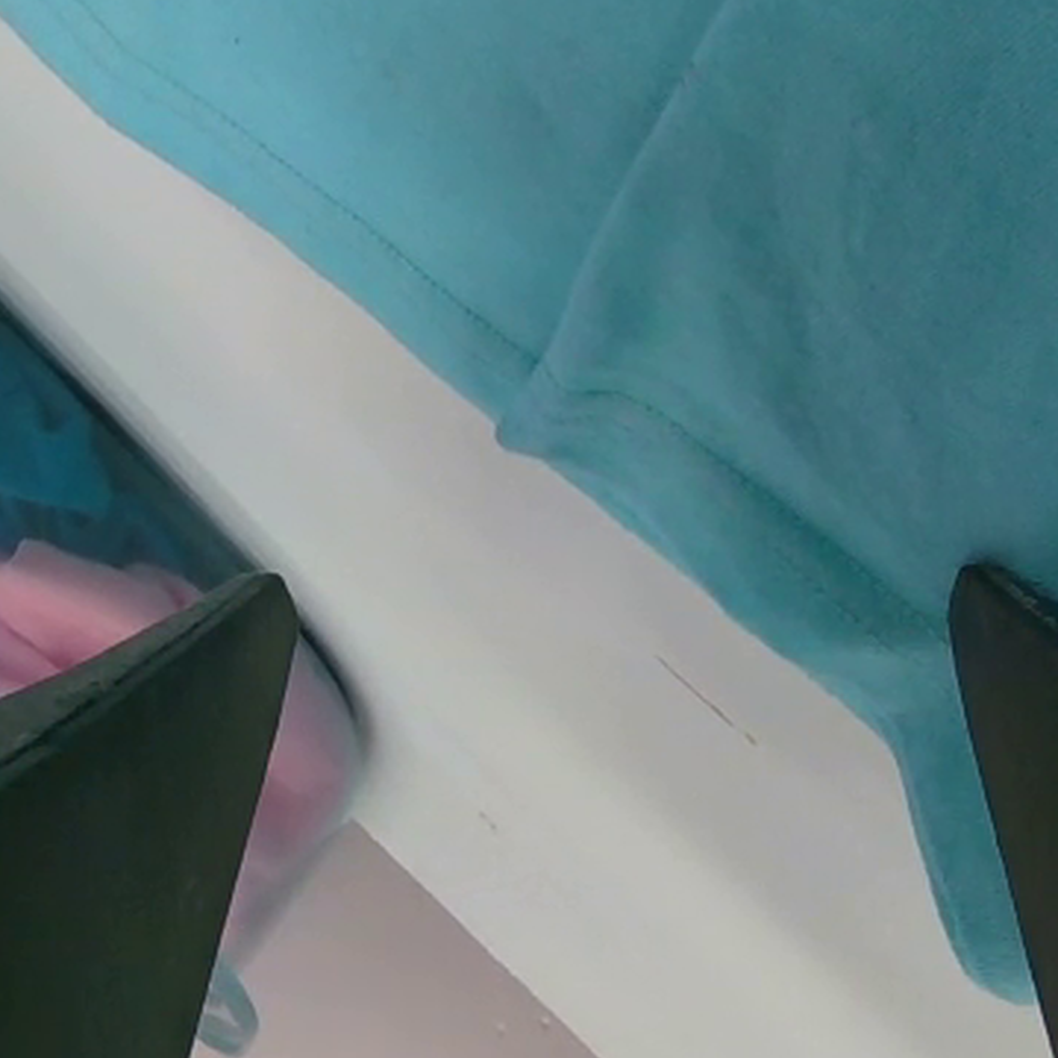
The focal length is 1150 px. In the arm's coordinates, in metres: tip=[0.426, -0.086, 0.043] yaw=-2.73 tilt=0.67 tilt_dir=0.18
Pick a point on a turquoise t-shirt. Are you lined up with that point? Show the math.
Turquoise t-shirt: pixel (1003, 183)
Going straight down, the gripper lands at: (745, 463)
Gap right in the image ~ 0.028 m
Gap up in the image ~ 0.054 m
Image right, in the arm's axes = (cos(yaw), sin(yaw)) = (cos(-2.73), sin(-2.73)) = (-0.916, -0.400)
Image up, in the arm's axes = (-sin(yaw), cos(yaw)) = (0.400, -0.916)
Move = gap right * image right + gap up * image up = 0.028 * (-0.916, -0.400) + 0.054 * (0.400, -0.916) = (-0.004, -0.061) m
Goal = tip + move = (0.426, -0.086) + (-0.004, -0.061) = (0.422, -0.147) m
Length of the move = sqrt((-0.004)**2 + (-0.061)**2) = 0.061 m
Lined up (within 0.02 m)? 0.061 >= 0.02, so no
